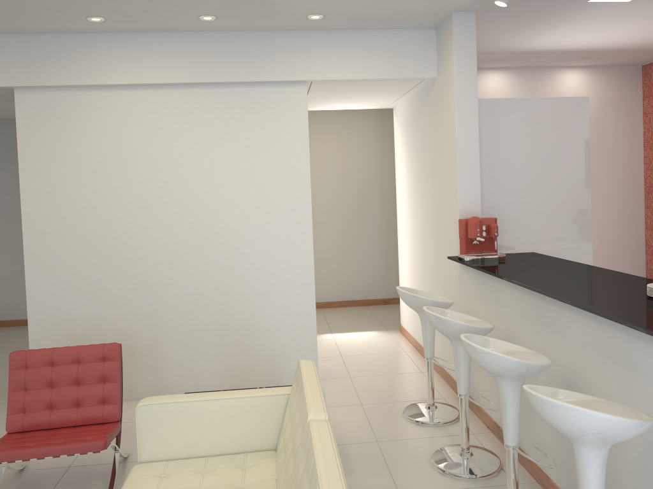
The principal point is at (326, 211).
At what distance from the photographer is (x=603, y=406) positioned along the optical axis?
223 centimetres

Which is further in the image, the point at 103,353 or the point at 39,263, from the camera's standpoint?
the point at 39,263

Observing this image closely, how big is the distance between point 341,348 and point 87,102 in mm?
3664

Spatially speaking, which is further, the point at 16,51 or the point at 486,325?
the point at 16,51

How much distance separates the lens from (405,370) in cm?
550

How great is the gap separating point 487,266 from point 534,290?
0.88m

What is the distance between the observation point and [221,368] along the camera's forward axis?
5.04 metres

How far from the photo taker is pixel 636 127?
7.02 m

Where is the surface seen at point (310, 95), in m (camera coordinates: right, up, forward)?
(-0.16, 1.18, 5.76)

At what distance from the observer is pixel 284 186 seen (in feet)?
16.5

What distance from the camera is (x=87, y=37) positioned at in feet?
15.6

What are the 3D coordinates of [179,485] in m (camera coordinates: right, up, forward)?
(-0.69, -1.28, 2.63)

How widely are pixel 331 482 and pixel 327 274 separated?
690 centimetres

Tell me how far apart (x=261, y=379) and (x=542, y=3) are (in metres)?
3.94

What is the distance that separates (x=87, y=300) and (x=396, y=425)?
111 inches

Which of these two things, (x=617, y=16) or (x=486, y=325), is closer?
(x=486, y=325)

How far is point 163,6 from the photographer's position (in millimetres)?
4168

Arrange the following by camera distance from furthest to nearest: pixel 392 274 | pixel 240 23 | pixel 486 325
1. pixel 392 274
2. pixel 240 23
3. pixel 486 325

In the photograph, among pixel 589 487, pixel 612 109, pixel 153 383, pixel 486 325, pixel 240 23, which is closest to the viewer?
pixel 589 487

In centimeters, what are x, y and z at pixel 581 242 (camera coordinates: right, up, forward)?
(222, -28, 491)

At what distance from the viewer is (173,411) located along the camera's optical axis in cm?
289

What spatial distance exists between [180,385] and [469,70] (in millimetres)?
3667

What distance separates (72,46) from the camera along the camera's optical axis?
15.6ft
